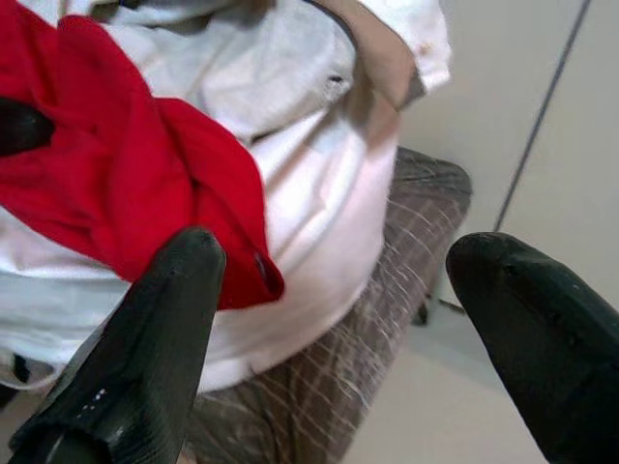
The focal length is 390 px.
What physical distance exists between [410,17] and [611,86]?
0.868ft

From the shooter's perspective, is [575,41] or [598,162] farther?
[598,162]

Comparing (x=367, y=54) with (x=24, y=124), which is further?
(x=367, y=54)

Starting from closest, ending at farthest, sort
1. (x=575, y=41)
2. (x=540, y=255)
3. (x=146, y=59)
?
(x=540, y=255) → (x=146, y=59) → (x=575, y=41)

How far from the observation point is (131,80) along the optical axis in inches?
6.11

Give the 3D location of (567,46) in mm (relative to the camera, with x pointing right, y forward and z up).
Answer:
(230, 341, 161)

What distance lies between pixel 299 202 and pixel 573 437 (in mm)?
186

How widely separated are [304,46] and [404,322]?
0.256 meters

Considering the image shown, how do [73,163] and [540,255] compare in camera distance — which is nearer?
[540,255]

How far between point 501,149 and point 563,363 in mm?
433

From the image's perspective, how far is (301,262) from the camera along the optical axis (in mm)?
262

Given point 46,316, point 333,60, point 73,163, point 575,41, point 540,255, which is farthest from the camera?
point 575,41

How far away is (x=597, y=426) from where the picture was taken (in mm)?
61

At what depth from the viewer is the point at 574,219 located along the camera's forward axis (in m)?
0.463

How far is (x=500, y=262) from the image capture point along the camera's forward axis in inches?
3.14

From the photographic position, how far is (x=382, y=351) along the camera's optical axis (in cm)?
33.5

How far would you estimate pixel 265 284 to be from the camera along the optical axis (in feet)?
0.555

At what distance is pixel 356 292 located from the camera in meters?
0.341

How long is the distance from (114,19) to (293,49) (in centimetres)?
15.2

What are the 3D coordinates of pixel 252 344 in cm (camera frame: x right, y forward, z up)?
(-4.4, 30.7, -9.1)

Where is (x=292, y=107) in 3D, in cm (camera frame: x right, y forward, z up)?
(-0.8, 20.4, 6.4)

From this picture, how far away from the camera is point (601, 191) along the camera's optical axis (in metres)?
0.421

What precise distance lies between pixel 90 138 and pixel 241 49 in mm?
126
